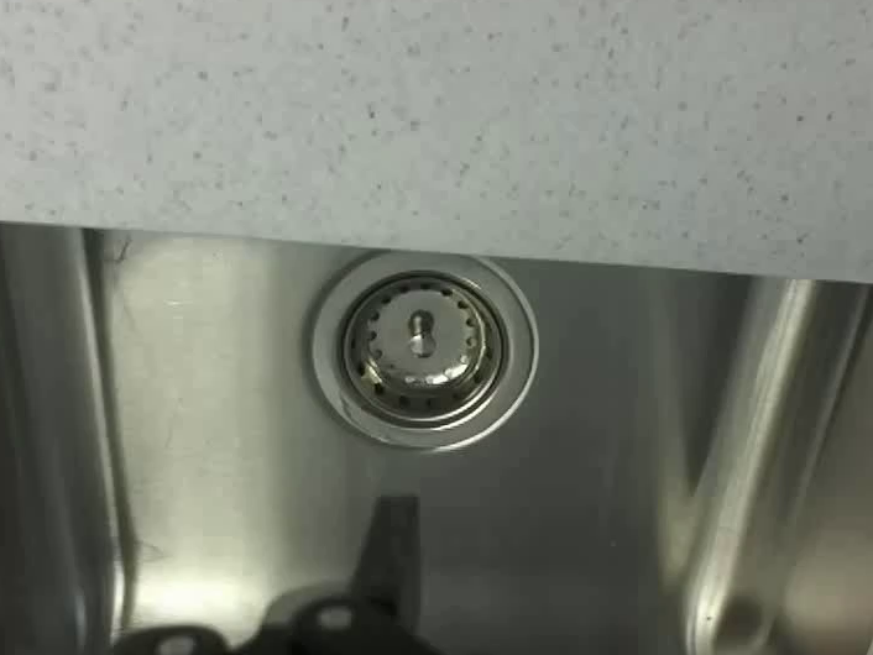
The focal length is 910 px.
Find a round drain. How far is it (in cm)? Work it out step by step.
Location: (422, 347)
Endpoints: (312, 344), (534, 357)
Size in the image = sqrt((534 - 312)**2 + (357 - 344)**2) = 222 px
Physical size ~ 11.7 cm
Depth = focal length * physical size / size in the image = 910 * 11.7 / 222 = 48.0 cm
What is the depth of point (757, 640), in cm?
50.7
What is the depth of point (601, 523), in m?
0.52
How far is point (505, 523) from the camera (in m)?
0.52
